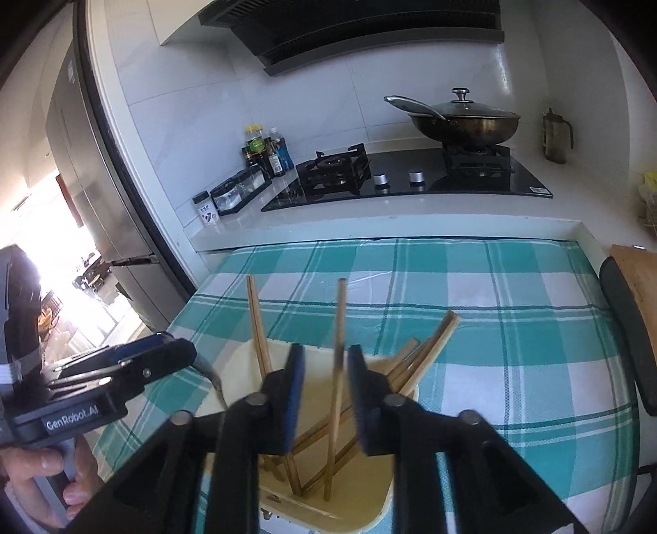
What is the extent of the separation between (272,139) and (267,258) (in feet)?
2.102

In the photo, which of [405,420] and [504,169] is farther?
[504,169]

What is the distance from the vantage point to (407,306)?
359mm

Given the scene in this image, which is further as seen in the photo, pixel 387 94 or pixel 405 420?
pixel 387 94

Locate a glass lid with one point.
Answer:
(467, 109)

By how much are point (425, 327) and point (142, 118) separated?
895mm

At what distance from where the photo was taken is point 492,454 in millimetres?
53

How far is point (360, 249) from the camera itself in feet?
1.617

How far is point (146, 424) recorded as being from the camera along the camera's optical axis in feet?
0.995

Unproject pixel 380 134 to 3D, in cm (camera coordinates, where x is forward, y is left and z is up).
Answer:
(84.4, -22.0, 58.6)

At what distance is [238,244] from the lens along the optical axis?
65.9cm

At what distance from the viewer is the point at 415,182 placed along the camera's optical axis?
1.755 feet

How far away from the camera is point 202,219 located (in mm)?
761

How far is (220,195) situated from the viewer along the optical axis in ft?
2.382

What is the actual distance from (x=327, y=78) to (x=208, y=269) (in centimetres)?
85.2

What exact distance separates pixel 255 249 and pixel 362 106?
0.694 m

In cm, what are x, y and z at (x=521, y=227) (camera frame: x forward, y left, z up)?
(36.2, -37.3, 10.8)
